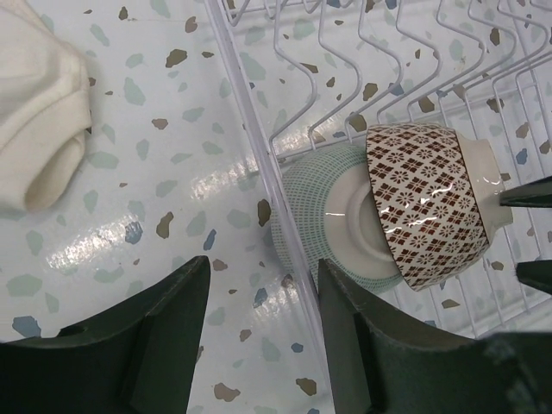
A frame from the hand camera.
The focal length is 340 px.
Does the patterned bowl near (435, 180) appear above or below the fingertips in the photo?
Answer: Above.
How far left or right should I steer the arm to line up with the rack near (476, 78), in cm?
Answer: Right: 19.5 cm.
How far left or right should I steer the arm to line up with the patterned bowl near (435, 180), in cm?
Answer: Right: 9.0 cm.
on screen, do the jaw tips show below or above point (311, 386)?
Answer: Above.
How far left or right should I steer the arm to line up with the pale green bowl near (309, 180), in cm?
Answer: Right: 2.5 cm.
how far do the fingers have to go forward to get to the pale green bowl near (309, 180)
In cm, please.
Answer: ~6.5 cm.
